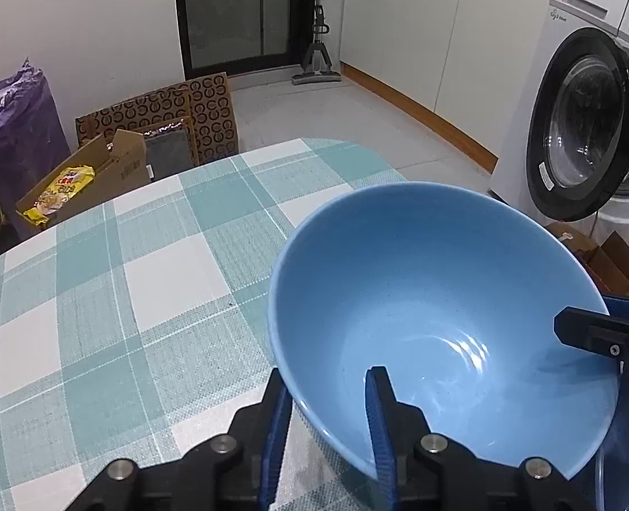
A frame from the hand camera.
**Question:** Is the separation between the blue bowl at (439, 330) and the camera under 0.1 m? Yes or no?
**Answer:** No.

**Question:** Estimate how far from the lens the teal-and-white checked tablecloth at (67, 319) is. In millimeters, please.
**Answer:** 228 mm.

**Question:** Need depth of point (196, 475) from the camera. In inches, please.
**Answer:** 2.4 in.

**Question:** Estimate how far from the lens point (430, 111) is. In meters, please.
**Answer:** 1.348 m.

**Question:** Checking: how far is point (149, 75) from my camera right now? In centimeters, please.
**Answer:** 86.5 cm.

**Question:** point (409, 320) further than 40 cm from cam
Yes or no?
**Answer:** No.

